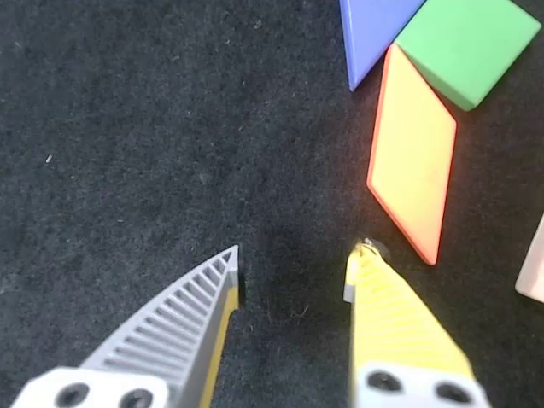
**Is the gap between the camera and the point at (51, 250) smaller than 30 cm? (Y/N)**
Y

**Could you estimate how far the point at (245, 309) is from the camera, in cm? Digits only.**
13.9

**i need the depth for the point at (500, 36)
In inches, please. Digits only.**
5.1

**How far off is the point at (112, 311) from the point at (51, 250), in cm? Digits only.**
3.2

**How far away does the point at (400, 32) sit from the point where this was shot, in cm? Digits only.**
13.1

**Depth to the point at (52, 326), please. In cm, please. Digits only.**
14.2

